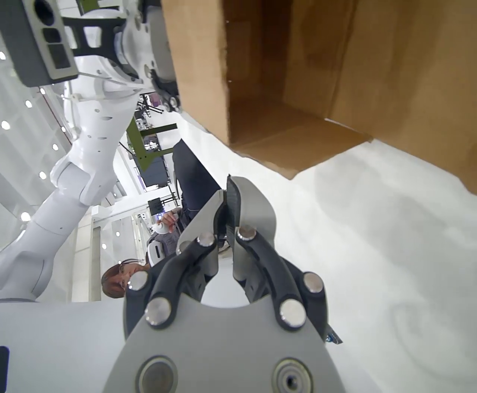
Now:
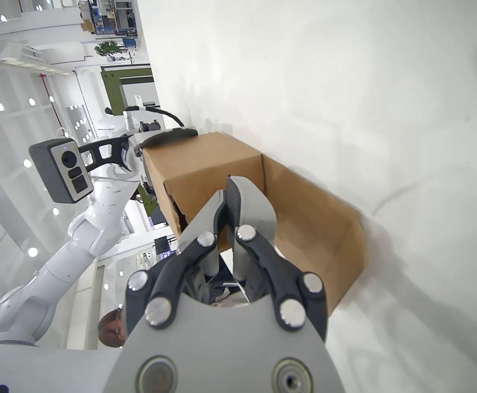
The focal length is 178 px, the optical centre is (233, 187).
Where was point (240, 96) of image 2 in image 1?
out of view
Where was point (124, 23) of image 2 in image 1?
out of view
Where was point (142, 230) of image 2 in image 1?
[134, 192]
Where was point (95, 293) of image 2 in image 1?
[94, 252]
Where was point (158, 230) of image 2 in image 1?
[151, 193]
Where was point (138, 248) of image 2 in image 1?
[132, 210]
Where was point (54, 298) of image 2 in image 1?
[49, 252]
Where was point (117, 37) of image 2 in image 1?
out of view
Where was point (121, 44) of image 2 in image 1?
out of view
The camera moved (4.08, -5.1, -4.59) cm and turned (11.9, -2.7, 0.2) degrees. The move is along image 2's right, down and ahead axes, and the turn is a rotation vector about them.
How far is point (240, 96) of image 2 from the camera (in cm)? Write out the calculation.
Match in image 1: out of view, so can't triangulate
Depth by eye ≈ 14.3 cm
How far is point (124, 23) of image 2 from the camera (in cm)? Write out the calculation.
Match in image 1: out of view, so can't triangulate
Depth by eye ≈ 440.3 cm
